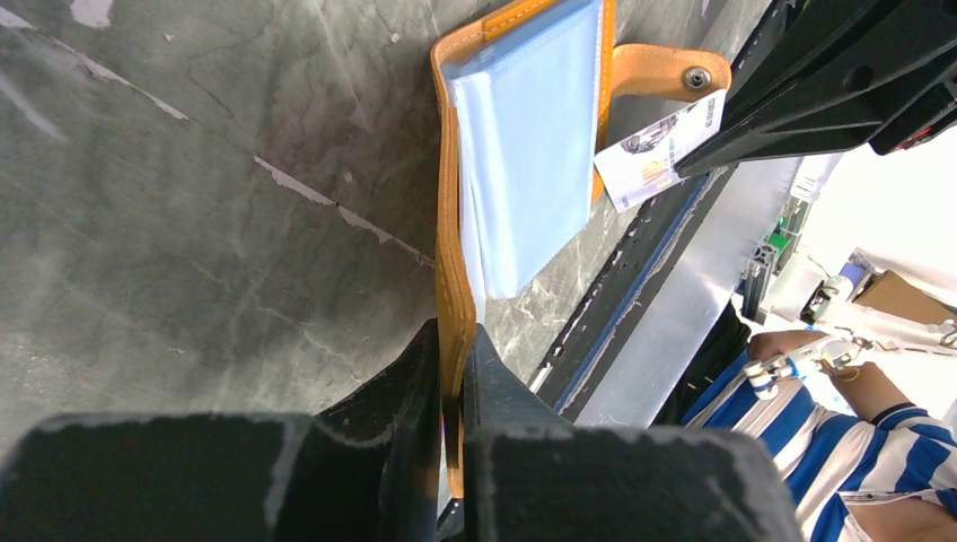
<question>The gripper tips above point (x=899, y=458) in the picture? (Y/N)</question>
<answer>Y</answer>
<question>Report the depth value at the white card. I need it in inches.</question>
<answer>8.5 in</answer>
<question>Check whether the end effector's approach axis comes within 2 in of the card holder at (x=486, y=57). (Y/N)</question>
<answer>N</answer>
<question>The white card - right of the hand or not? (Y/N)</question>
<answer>Y</answer>
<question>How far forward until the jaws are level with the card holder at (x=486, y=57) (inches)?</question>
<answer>1.6 in</answer>
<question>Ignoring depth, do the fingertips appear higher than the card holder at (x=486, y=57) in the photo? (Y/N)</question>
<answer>N</answer>
